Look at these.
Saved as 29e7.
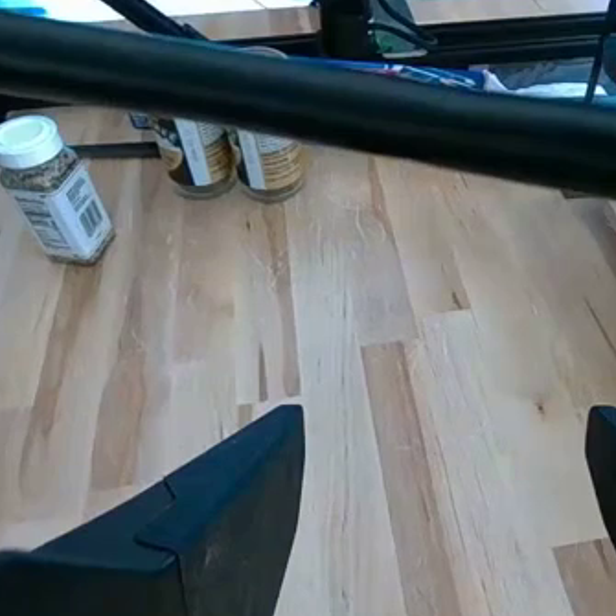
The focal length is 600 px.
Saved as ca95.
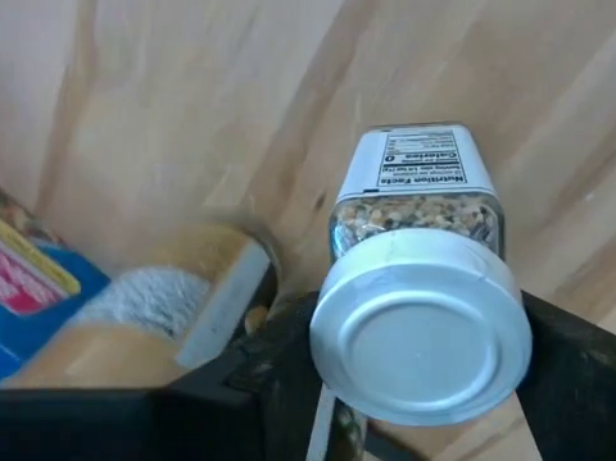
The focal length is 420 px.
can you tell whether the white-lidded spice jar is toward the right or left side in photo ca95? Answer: right
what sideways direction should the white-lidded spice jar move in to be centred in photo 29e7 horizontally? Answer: right
